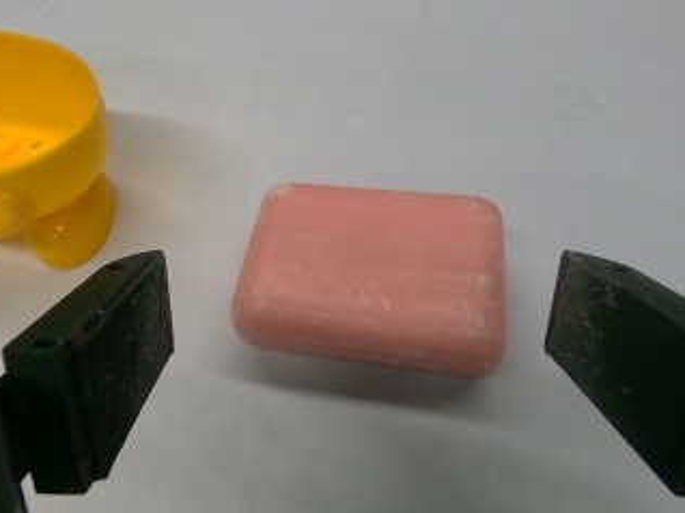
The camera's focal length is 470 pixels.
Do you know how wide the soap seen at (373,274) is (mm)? approx. 52mm
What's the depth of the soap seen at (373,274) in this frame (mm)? approx. 131mm
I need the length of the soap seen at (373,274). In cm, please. approx. 7.5cm
